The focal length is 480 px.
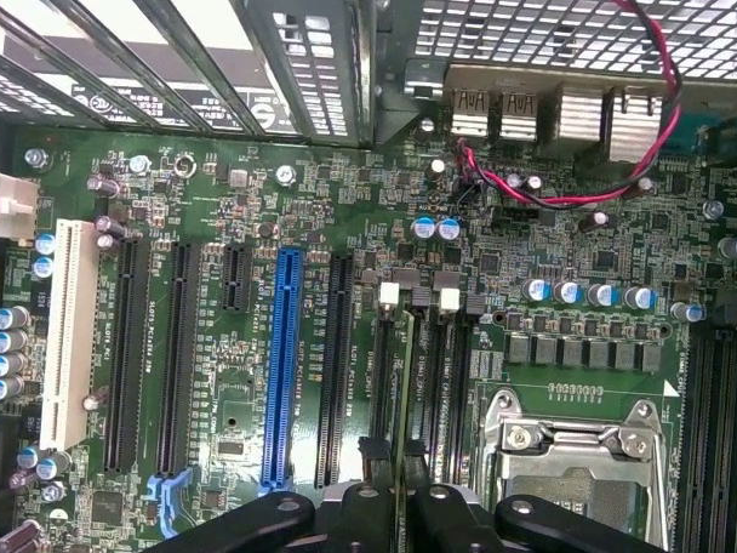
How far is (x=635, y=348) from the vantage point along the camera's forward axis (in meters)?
0.186

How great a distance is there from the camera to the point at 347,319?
18.3cm

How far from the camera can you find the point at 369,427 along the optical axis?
18.9cm

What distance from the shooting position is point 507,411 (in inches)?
7.41

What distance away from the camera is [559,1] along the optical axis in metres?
0.118

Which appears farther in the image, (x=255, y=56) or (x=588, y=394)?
(x=588, y=394)

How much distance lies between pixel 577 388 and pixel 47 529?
22.0 cm

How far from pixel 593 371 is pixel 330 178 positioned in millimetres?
130

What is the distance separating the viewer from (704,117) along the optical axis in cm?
17.7

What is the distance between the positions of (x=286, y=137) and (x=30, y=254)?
0.371 ft

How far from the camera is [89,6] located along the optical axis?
10.1 centimetres

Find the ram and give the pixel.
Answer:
(405,399)

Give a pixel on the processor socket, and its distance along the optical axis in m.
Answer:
(576, 466), 0.182 m

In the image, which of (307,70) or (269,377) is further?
(269,377)

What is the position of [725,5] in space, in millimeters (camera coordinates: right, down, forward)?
(87, -66, 115)

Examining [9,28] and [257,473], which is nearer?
[9,28]

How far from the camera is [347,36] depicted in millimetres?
103

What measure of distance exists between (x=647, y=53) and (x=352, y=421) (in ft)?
0.527

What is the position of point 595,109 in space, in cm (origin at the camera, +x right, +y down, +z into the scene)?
(7.8, -5.7, 16.2)
